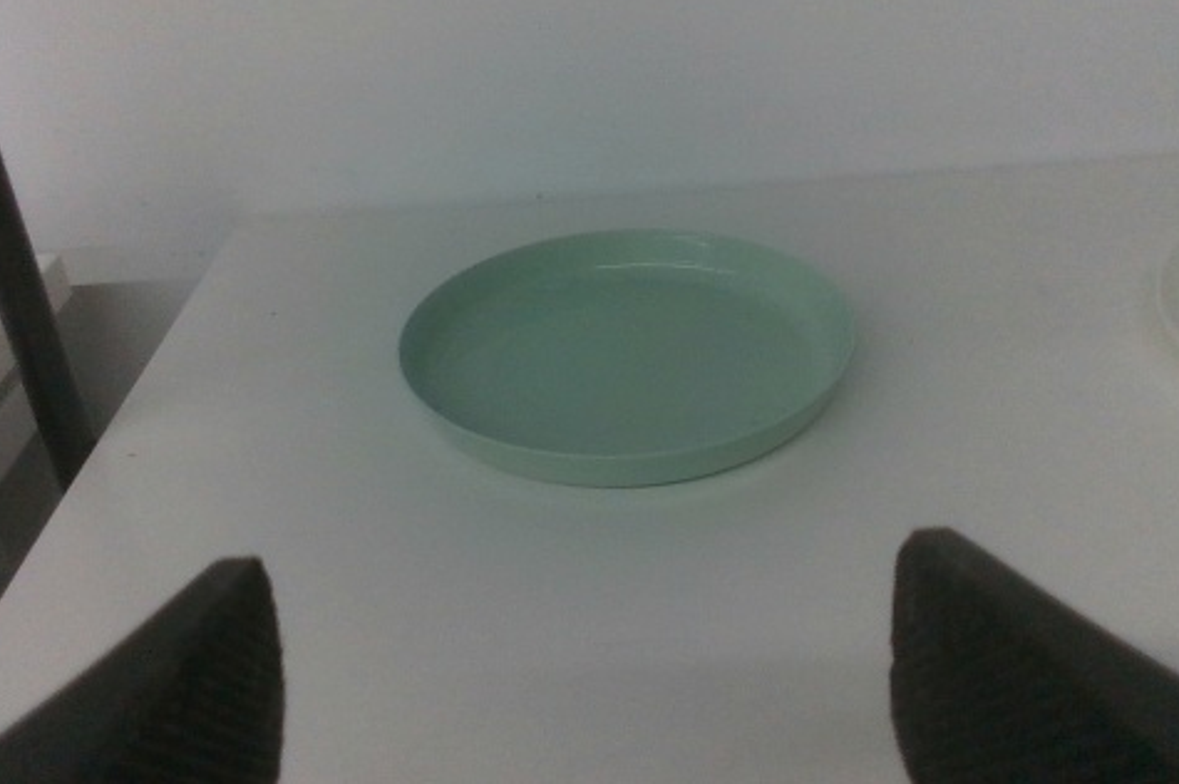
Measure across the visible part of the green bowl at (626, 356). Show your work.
Actual size ≈ 18.5 cm
Opposite edges: (400, 358), (850, 358)
Size in the image = 850 − 400 = 450 px
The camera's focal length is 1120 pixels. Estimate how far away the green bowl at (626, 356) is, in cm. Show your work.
Distance = focal length × actual size / size in the image = 1120 × 18.5 / 450 = 46.0 cm
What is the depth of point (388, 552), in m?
0.386
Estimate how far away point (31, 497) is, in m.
0.551
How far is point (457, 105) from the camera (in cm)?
62.4
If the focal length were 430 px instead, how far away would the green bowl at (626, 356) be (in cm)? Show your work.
Distance = focal length × actual size / size in the image = 430 × 18.5 / 450 = 17.7 cm
